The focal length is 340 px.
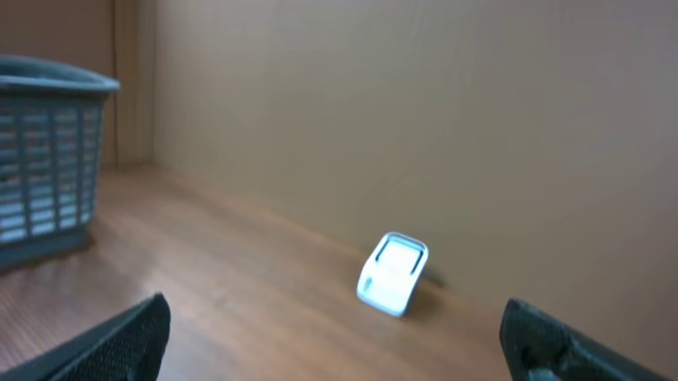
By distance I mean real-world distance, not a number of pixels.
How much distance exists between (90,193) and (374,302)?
1.676 feet

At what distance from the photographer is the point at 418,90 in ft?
2.082

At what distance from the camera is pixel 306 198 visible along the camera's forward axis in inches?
31.97

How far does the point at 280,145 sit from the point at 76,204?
0.413 m

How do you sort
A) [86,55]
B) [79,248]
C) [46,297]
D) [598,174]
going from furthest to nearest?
[86,55] → [79,248] → [598,174] → [46,297]

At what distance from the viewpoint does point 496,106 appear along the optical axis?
577 millimetres

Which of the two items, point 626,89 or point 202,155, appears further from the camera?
point 202,155

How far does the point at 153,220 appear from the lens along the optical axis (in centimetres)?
71.6

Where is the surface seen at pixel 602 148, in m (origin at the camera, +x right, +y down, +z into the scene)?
(0.405, -0.062, 0.517)

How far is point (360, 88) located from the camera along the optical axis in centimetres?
68.9

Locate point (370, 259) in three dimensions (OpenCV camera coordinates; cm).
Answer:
(6.1, 12.4, 60.4)

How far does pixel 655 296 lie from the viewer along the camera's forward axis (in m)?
0.523

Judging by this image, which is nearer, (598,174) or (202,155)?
(598,174)

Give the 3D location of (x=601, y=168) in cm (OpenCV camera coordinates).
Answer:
(40.9, -3.2, 52.3)

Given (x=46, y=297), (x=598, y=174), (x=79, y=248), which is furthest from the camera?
(x=79, y=248)

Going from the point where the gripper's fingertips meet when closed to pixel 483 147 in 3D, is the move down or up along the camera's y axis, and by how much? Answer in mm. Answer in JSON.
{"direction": "up", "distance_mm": 108}

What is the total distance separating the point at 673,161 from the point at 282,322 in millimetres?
605

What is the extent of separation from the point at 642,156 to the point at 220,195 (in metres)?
0.856

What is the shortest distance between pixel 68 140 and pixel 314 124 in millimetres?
438

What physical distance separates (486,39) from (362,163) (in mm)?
315

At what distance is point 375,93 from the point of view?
676mm

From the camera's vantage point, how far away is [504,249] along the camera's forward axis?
617 millimetres

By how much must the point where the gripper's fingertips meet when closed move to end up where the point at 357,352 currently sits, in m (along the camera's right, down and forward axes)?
(0.031, 0.195, 0.387)

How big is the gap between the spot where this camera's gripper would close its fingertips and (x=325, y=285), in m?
0.542

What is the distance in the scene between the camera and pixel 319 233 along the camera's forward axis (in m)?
0.803

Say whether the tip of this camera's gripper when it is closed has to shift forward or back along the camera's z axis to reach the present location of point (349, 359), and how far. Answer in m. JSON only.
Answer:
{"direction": "forward", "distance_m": 0.373}

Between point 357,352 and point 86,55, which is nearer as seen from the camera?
point 357,352
